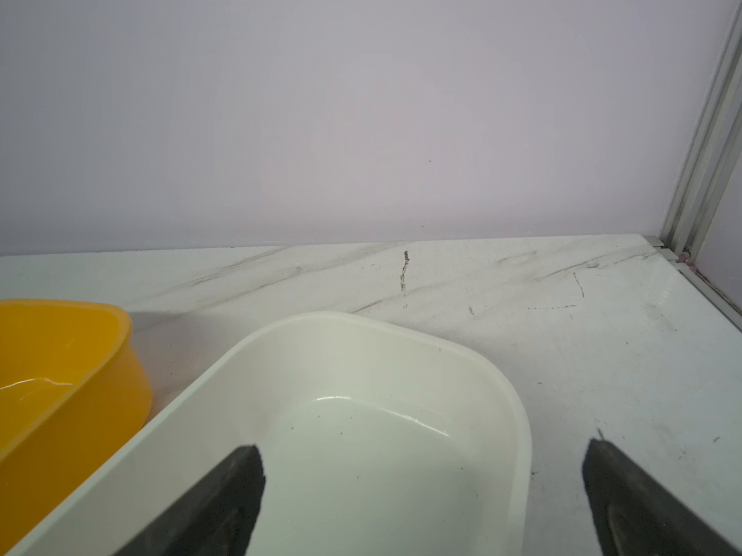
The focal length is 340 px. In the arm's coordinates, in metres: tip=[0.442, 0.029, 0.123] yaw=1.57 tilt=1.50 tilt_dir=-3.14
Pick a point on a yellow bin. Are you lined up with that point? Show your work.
Yellow bin: at (46, 390)
Spot straight below the gripper: below the image
Error right in the image: about -0.277 m
Error up in the image: about 0.119 m
Image right, in the arm's axes = (cos(yaw), sin(yaw)) = (cos(1.57), sin(1.57)) = (0.001, 1.000)
Image up, in the arm's axes = (-sin(yaw), cos(yaw)) = (-1.000, 0.001)
Move = error right * image right + error up * image up = -0.277 * (0.001, 1.000) + 0.119 * (-1.000, 0.001) = (-0.119, -0.277) m
Target = tip + move = (0.442, 0.029) + (-0.119, -0.277) = (0.323, -0.248) m
Distance to move = sqrt((-0.119)^2 + (-0.277)^2) = 0.301 m
Lined up (within 0.02 m)? 0.301 >= 0.02, so no
